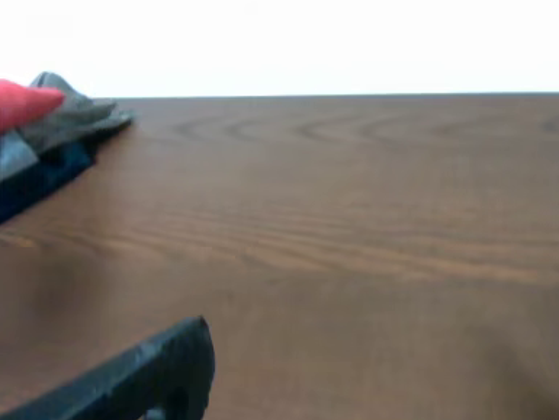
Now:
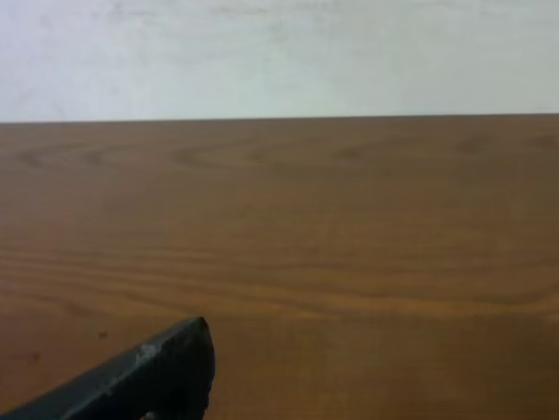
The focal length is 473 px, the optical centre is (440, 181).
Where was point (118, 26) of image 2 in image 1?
[247, 15]
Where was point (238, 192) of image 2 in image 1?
[355, 165]
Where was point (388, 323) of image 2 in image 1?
[485, 285]
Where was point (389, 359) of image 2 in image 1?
[487, 314]
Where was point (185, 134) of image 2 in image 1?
[303, 108]
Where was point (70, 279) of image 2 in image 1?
[240, 236]
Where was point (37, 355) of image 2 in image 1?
[231, 293]
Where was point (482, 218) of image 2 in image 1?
out of view
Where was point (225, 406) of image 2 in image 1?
[368, 340]
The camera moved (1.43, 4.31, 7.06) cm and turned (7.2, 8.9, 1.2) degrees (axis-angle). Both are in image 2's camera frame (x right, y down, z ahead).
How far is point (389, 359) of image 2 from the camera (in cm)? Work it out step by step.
In image 1: (487, 314)
Lens distortion: small
Corrected for the turn = (487, 314) rotated by (-7.2, -8.9, -1.2) degrees = (417, 380)
Parallax in x = 417 - 389 = 28 px
Pixels from centre = 417 - 440 = -23 px
Depth = (focal length × move right - pixels from centre × move ahead) / parallax = (473 × 1.43 - (-23) × 7.06) / 28 = (676.39 - (-162.38)) / 28 = 838.77 / 28 = 30.0 cm
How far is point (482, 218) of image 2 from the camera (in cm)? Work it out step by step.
In image 1: out of view, so can't triangulate
Depth ≈ 41.4 cm
